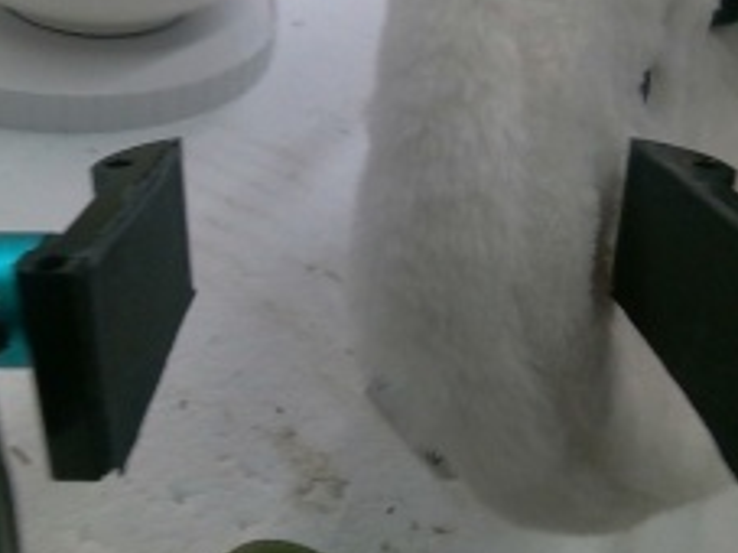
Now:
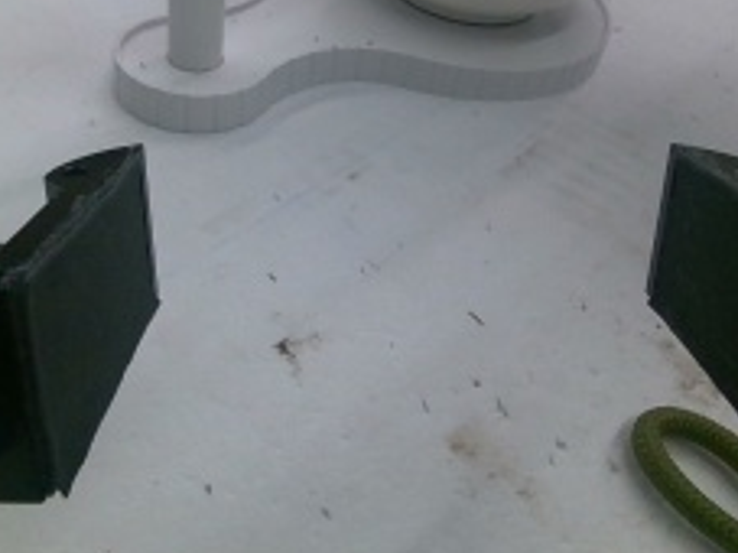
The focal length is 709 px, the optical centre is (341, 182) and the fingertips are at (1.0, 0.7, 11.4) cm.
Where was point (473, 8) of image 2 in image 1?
[91, 18]
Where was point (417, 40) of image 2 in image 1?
[16, 66]
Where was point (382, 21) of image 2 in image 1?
out of view
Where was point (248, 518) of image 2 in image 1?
out of view
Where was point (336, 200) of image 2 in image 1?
out of view
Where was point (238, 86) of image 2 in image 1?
out of view
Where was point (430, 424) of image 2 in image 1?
out of view
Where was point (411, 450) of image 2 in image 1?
out of view
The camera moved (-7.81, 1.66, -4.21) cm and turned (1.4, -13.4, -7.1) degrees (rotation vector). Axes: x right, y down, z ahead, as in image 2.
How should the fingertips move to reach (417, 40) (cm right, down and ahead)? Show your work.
In image 1: (16, 66)
Lens distortion: small
Without the rotation = (16, 66) rotated by (-1.4, 13.4, 7.1) degrees = (215, 65)
Parallax in x = 215 - 417 = -202 px
Pixels from centre = 215 - 341 = -126 px
Depth = (focal length * move right - pixels from centre * move ahead) / parallax = (709 * (-7.81) - (-126) * (-4.21)) / (-202) = (-5537.29 - 530.46) / (-202) = -6067.75 / (-202) = 30.0 cm
Right of the camera = (x - centre x) * depth / focal length = (417 - 341) * 30.0 / 709 = 3.2 cm
Down from the camera = (y - centre y) * depth / focal length = (40 - 182) * 30.0 / 709 = -6.0 cm
Offset = (right, down, depth) - fingertips = (3.2, -6.0, 30.0) - (1.0, 0.7, 11.4) = (2.2, -6.7, 18.6) cm
Would the fingertips close on that exact spot? no
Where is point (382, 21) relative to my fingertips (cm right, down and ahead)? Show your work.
In image 1: out of view, so can't triangulate
Depth by eye ~ 30.4 cm
Right of the camera = (x - centre x) * depth / focal length = (382 - 341) * 30.4 / 709 = 1.8 cm
Down from the camera = (y - centre y) * depth / focal length = (21 - 182) * 30.4 / 709 = -6.9 cm
Offset = (right, down, depth) - fingertips = (1.8, -6.9, 30.4) - (1.0, 0.7, 11.4) = (0.8, -7.6, 19.0) cm
Would the fingertips close on that exact spot? no
